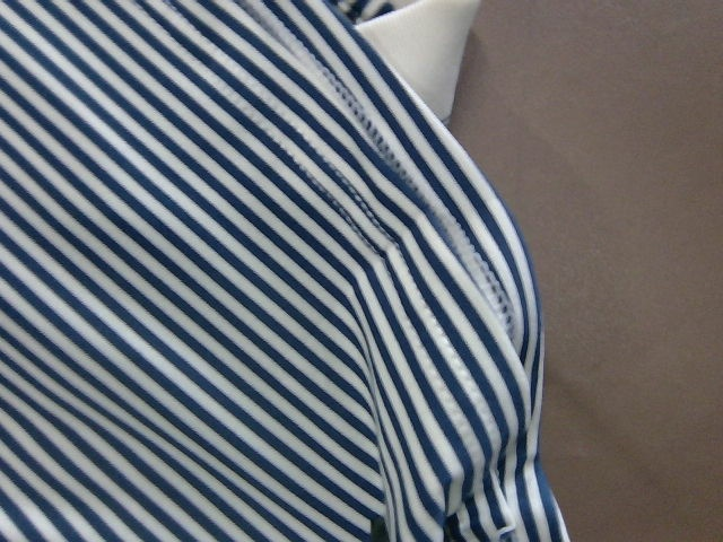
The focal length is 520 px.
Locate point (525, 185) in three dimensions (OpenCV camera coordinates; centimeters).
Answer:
(5.0, -2.6, 16.0)

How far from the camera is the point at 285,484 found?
14.9 cm

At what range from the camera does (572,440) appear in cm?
16.0

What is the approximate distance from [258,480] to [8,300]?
8.5cm

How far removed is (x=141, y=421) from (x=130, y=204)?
61 millimetres

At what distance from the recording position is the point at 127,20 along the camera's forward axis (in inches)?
5.95

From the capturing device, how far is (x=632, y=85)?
163 mm

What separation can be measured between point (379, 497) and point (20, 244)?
12.3 cm

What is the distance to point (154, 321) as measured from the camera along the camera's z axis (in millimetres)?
147

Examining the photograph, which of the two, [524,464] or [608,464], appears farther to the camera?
[608,464]

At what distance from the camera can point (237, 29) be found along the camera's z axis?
0.502ft

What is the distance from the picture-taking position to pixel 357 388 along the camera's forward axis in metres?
0.15

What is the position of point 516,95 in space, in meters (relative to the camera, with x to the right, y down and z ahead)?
(0.047, -0.054, 0.161)

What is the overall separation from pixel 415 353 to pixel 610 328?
66 millimetres

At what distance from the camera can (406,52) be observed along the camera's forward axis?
15.2cm

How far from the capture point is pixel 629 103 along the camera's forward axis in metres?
0.16

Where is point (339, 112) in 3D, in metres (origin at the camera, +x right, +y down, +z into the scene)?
(-0.007, -0.046, 0.152)

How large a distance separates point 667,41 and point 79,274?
7.51 inches

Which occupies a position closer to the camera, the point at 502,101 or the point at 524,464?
the point at 524,464

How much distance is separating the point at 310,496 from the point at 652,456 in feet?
0.35

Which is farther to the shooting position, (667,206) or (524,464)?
(667,206)
